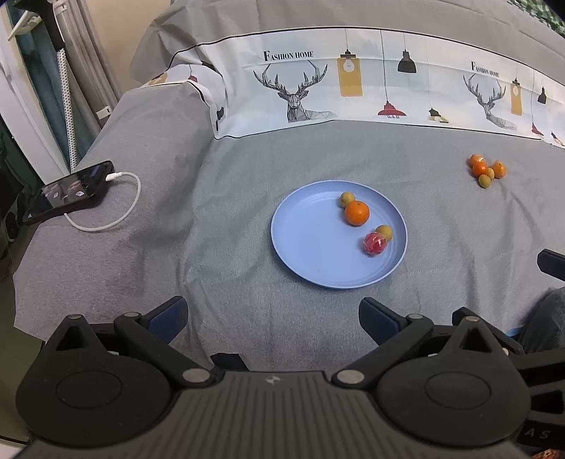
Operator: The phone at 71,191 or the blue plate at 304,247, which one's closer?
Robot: phone
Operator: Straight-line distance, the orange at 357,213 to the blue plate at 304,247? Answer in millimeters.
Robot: 96
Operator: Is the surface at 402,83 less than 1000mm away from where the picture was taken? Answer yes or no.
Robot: Yes.
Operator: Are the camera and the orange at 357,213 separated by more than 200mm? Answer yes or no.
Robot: Yes.
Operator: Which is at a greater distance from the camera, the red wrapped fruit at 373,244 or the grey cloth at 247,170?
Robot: grey cloth
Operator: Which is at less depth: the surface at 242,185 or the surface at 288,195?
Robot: surface at 288,195
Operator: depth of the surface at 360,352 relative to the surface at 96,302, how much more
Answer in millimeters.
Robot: 71
